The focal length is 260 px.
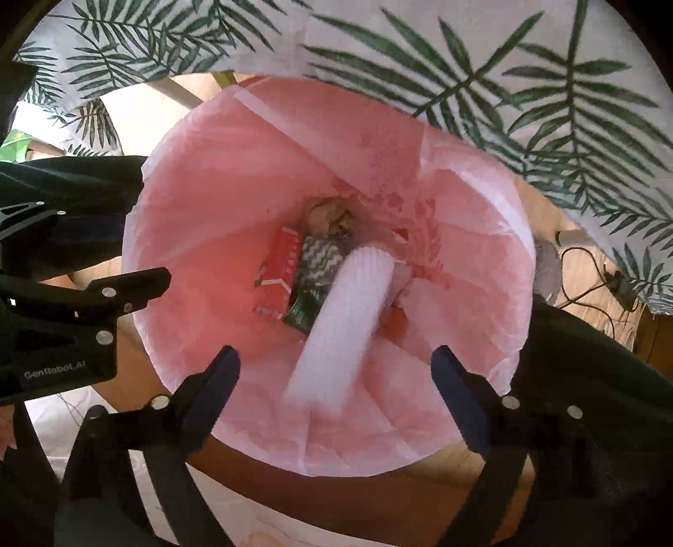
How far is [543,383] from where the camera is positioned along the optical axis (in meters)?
0.152

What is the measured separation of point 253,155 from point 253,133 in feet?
0.098

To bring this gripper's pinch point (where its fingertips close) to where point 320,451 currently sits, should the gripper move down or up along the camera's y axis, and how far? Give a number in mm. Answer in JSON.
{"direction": "down", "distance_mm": 100}

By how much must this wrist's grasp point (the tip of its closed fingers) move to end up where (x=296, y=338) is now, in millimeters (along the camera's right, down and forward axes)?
(-49, 41, 205)

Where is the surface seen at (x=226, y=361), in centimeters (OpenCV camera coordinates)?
(-4.0, 3.1, 8.7)

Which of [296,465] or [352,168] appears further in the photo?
[352,168]

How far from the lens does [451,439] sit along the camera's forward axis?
0.137 m

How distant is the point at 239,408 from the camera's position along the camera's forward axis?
0.195 metres

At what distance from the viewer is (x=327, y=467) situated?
16.1cm

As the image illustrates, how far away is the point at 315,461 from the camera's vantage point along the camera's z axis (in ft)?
0.543

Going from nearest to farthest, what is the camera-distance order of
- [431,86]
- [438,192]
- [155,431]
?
[155,431]
[431,86]
[438,192]

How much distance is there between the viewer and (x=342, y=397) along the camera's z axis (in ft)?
0.744

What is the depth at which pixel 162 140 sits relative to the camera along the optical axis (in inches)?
6.16

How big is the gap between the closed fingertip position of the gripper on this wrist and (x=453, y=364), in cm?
6.0

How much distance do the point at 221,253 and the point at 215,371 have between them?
220mm

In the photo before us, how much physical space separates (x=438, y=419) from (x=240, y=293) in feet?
0.872

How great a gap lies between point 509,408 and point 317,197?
0.321 m

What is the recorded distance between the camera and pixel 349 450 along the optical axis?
0.169 m

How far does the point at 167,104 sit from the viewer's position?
0.461 m

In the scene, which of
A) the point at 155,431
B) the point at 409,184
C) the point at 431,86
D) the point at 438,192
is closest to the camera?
the point at 155,431

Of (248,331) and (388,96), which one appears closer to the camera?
(388,96)

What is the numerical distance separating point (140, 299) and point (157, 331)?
10.4 cm

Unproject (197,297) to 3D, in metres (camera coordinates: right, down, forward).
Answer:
(-0.137, 0.018, 0.237)

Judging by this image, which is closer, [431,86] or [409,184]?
[431,86]

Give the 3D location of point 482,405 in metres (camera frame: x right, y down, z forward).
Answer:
(0.049, 0.041, 0.067)

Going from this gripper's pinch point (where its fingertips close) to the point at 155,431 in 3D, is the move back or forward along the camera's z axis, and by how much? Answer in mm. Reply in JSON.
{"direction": "back", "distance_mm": 79}

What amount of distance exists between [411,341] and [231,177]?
0.238 metres
